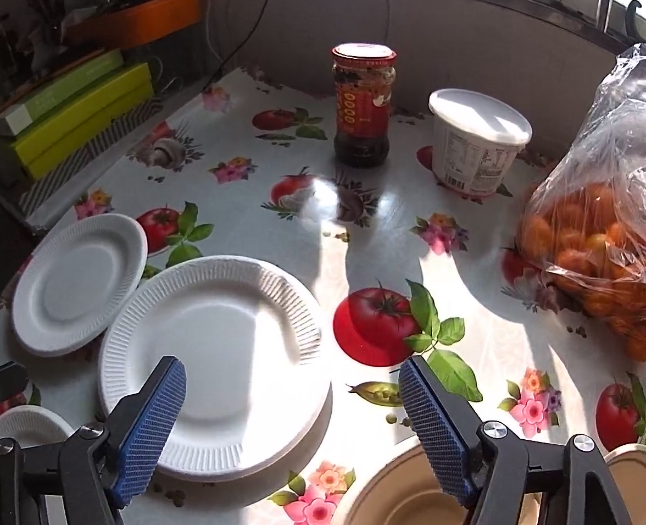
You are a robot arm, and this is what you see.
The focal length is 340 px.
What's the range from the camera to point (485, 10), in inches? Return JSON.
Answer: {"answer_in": 13.6}
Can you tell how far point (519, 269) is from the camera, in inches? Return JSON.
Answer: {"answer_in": 11.2}
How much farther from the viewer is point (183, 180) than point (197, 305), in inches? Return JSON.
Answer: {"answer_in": 4.4}
